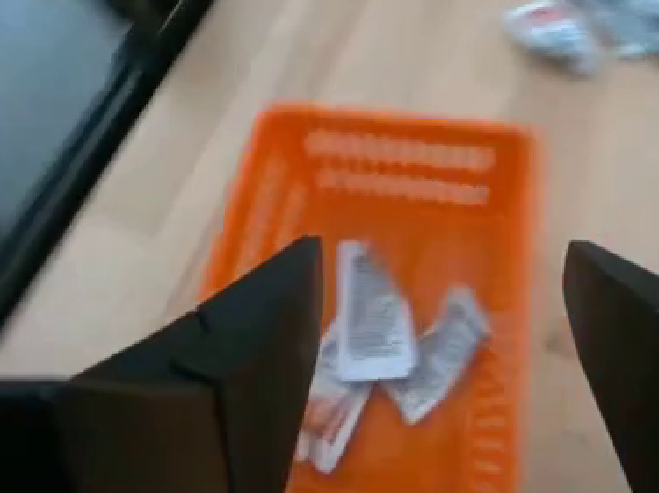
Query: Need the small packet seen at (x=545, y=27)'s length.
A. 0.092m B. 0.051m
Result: B
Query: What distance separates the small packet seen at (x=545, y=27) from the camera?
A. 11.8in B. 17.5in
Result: A
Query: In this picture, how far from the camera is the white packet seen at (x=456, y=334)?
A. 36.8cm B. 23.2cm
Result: B
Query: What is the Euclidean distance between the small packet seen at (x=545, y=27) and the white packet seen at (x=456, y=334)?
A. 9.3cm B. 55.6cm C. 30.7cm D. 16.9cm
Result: D
